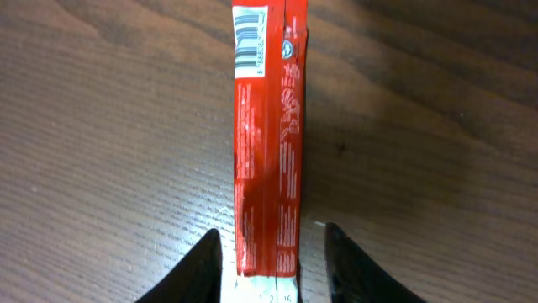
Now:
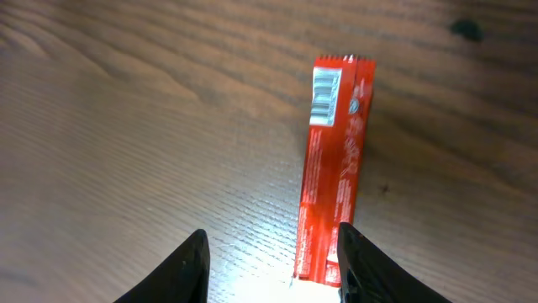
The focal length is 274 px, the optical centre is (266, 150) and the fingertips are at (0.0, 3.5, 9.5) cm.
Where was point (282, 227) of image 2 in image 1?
[217, 201]
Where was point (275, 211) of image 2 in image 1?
[208, 182]
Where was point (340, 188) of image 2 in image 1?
[282, 154]
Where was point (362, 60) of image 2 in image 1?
out of view
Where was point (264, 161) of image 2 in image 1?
[193, 118]
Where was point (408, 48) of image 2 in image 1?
out of view
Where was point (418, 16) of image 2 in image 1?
out of view
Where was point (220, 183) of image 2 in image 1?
[135, 149]
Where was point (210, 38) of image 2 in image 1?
out of view
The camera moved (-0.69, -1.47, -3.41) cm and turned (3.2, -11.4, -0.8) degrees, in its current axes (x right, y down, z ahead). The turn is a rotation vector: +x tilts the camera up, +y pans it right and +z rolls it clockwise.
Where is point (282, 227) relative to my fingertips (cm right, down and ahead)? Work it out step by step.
Same point in image 1: (217, 201)
Lens distortion: small
Without the rotation = (217, 201) rotated by (-3.2, 11.4, 0.8) degrees = (271, 216)
Shift in x = 271 - 282 = -11 px
Pixels from centre = 271 - 266 = 5 px
Depth = (focal length * move right - pixels from centre * move ahead) / shift = (274 * (-0.69) - 5 * (-3.41)) / (-11) = (-189.06 - (-17.05)) / (-11) = -172.01 / (-11) = 15.6 cm
Right of the camera = (x - centre x) * depth / focal length = (282 - 266) * 15.6 / 274 = 0.9 cm
Down from the camera = (y - centre y) * depth / focal length = (227 - 150) * 15.6 / 274 = 4.4 cm
From the fingertips = (right, down, depth) - fingertips = (0.9, 4.4, 15.6) - (0.0, 3.5, 9.5) = (0.9, 0.9, 6.1) cm
Would closing now pinch that exact spot? no
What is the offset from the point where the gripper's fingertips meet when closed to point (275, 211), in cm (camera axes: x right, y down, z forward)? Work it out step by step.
Same point in image 1: (208, 182)
Lens distortion: small
Without the rotation = (208, 182) rotated by (-3.2, 11.4, 0.8) degrees = (263, 196)
Shift in y = 196 - 211 = -15 px
Pixels from centre = 196 - 150 = 46 px
Depth = (focal length * move down - pixels from centre * move ahead) / shift = (274 * (-1.47) - 46 * (-3.41)) / (-15) = (-402.78 - (-156.86)) / (-15) = -245.92 / (-15) = 16.4 cm
Right of the camera = (x - centre x) * depth / focal length = (275 - 266) * 16.4 / 274 = 0.5 cm
Down from the camera = (y - centre y) * depth / focal length = (211 - 150) * 16.4 / 274 = 3.7 cm
From the fingertips = (right, down, depth) - fingertips = (0.5, 3.7, 16.4) - (0.0, 3.5, 9.5) = (0.5, 0.2, 6.9) cm
Would closing now pinch that exact spot? no
